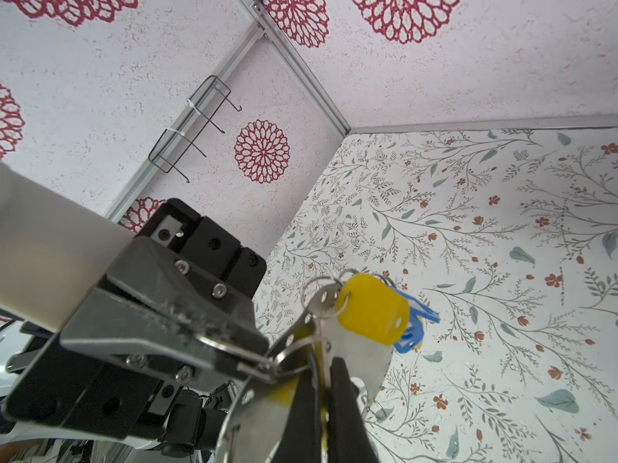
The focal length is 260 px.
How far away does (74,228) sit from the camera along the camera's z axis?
0.122m

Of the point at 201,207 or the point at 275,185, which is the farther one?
the point at 275,185

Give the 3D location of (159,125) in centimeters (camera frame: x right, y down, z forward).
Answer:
(-35.1, -23.6, 63.5)

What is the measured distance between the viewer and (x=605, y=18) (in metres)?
0.289

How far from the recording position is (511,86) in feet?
1.387

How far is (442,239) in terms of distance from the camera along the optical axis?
1.404 feet

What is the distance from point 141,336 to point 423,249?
0.440m

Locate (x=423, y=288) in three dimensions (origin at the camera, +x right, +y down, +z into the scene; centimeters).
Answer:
(18.7, 8.6, 41.3)

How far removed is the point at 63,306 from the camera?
4.85 inches

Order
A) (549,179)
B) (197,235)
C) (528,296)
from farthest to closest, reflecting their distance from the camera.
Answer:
1. (549,179)
2. (528,296)
3. (197,235)

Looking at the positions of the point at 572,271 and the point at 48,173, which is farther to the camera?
the point at 48,173

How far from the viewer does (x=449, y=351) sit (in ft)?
1.134

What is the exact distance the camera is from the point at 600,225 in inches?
11.54

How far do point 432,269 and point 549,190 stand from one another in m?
0.195

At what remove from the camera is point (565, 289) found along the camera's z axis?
290 mm

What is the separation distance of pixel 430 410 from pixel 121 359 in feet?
1.189

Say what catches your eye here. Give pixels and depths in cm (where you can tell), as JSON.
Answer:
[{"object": "blue key", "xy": [416, 327]}, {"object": "yellow key", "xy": [372, 308]}, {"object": "plate", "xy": [362, 356], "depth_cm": 10.8}]

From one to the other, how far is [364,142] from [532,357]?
59.3cm
